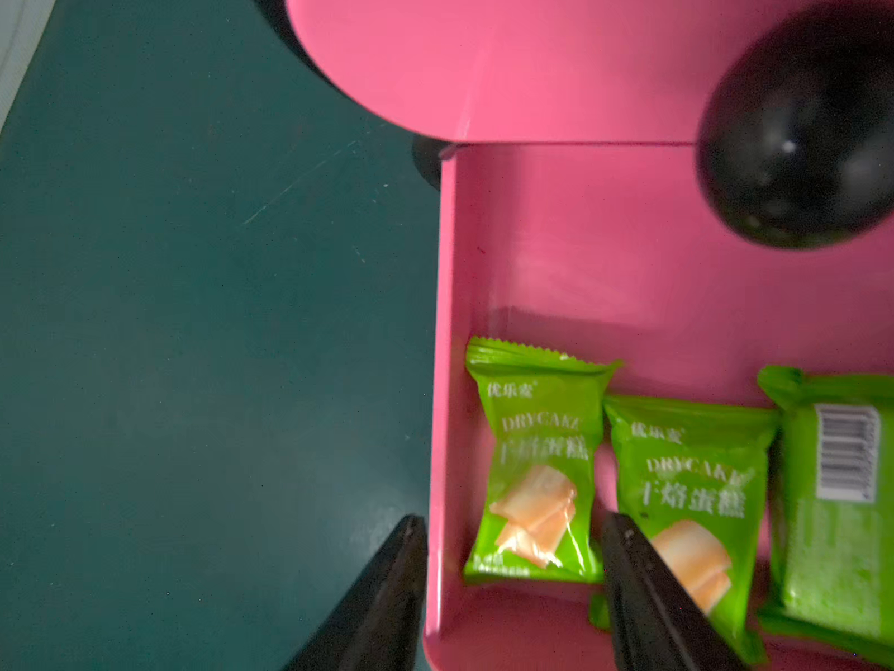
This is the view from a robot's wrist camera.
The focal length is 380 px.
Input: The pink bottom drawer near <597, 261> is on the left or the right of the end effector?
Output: Right.
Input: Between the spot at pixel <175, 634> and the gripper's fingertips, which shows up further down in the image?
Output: The spot at pixel <175, 634> is further down in the image.
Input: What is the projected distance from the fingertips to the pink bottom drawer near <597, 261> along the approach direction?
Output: Still 8.0 cm.
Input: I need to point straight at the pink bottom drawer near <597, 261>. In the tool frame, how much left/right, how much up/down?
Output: Move the gripper 3.5 cm right and 4.4 cm up.
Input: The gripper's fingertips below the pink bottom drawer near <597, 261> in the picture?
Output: Yes.
